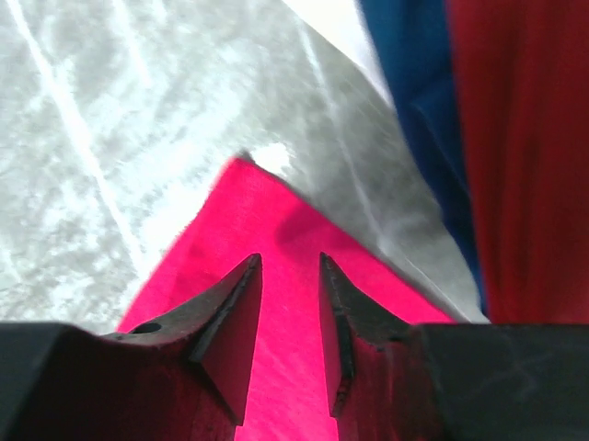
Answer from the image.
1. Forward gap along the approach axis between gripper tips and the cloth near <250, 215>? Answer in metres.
About 0.024 metres.
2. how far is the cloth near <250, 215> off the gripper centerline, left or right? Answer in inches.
Approximately 0.7 inches left.
